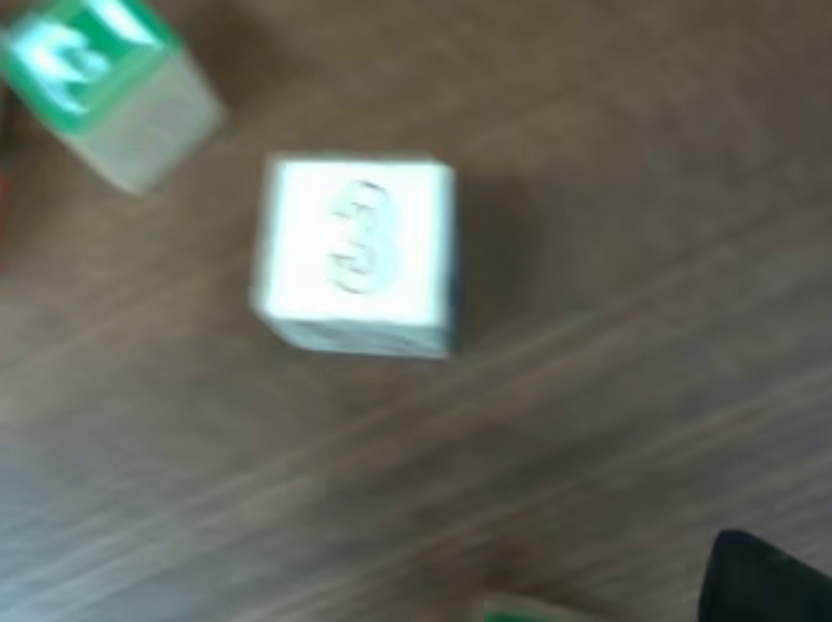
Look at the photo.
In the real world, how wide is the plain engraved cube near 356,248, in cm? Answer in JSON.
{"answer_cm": 3.6}

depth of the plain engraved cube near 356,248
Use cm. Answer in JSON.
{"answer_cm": 14.3}

